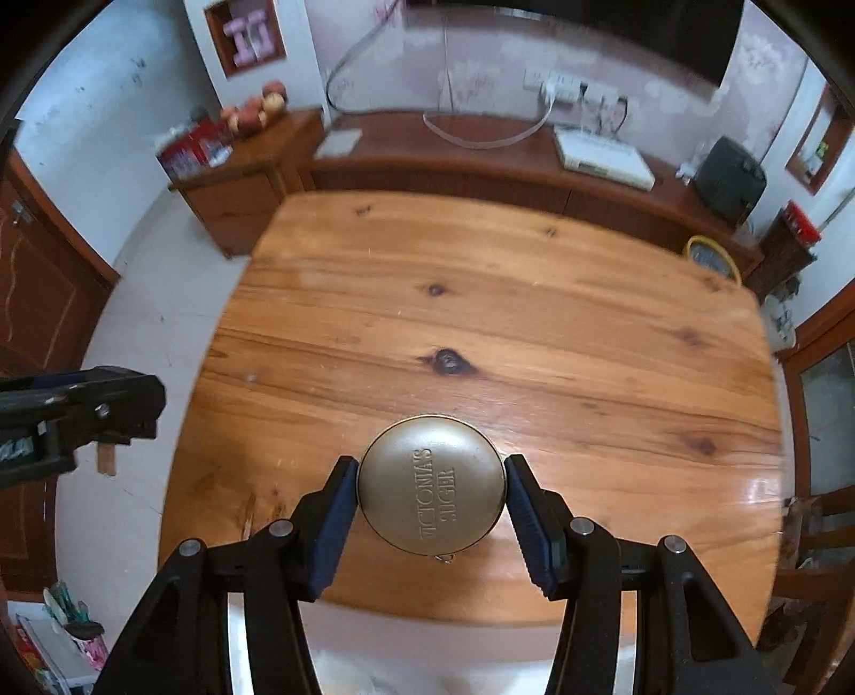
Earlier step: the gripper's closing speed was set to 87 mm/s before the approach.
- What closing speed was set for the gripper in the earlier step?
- 87 mm/s
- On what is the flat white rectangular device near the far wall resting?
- The flat white device is resting on the long, low reddish-brown cabinet against the wall.
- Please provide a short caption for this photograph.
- A black gripper holds a round gold tin over a wooden table in a room.
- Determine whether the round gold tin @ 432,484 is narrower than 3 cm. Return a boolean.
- false
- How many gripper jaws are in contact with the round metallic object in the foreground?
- Two jaws
